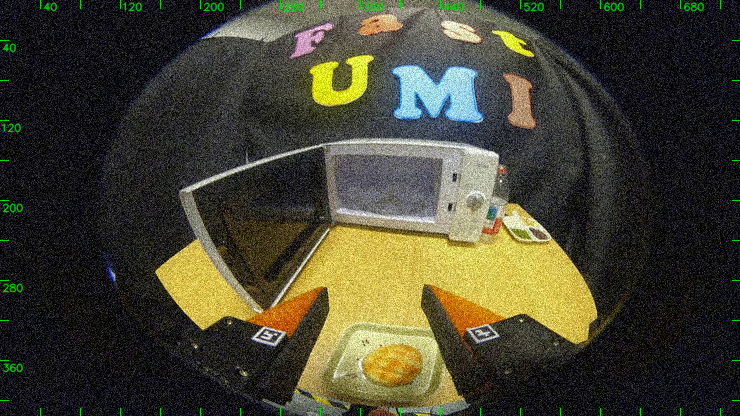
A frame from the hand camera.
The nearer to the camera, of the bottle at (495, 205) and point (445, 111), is the bottle at (495, 205).
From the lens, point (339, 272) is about 34 cm away.
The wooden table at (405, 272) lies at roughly 34 cm from the camera.
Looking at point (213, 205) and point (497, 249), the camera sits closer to point (213, 205).
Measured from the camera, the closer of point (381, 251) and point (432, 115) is point (381, 251).
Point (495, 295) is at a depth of 26 cm.
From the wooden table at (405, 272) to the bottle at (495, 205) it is 27 cm.
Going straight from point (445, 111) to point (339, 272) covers 71 cm.
